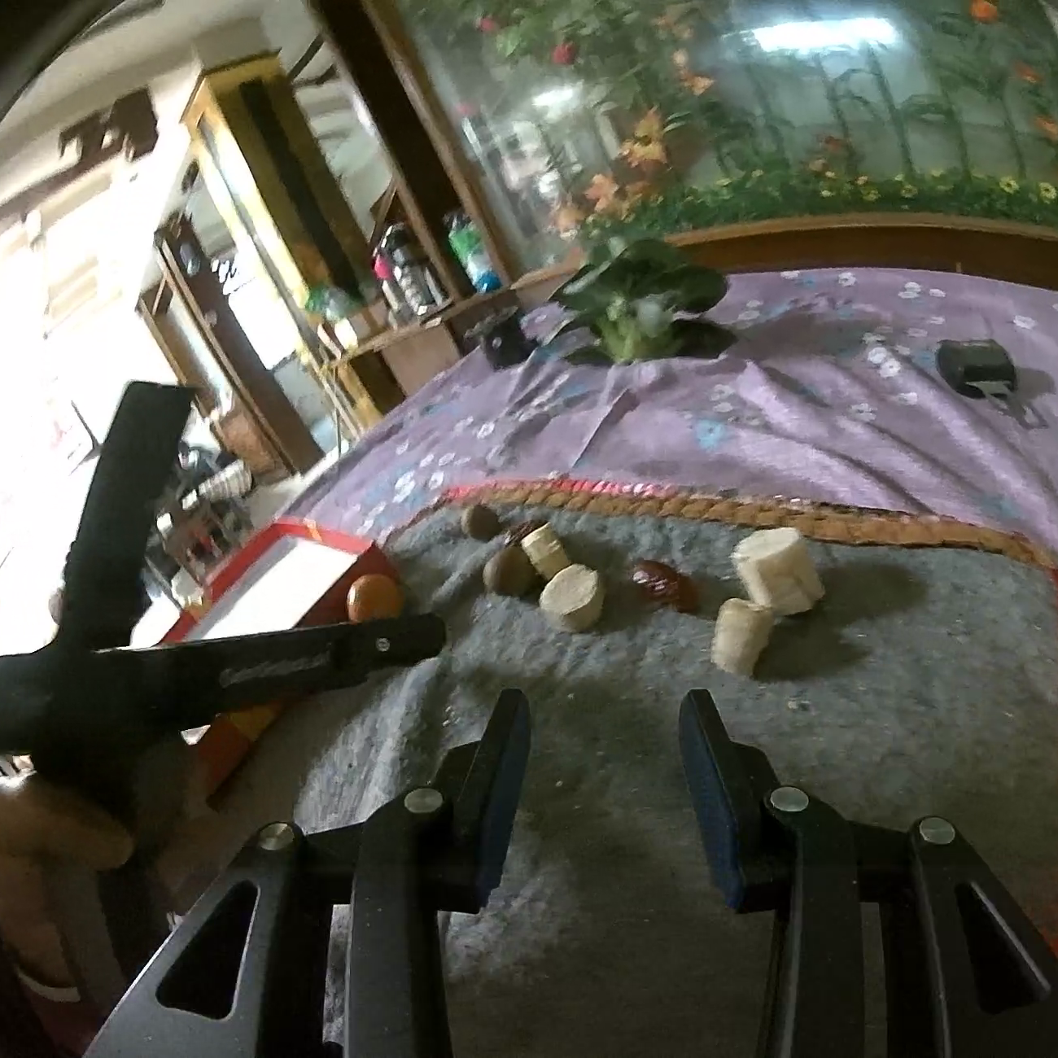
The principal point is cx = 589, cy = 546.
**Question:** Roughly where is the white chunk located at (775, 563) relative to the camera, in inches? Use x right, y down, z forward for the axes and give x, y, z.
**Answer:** (2.5, -0.2, 6.7)

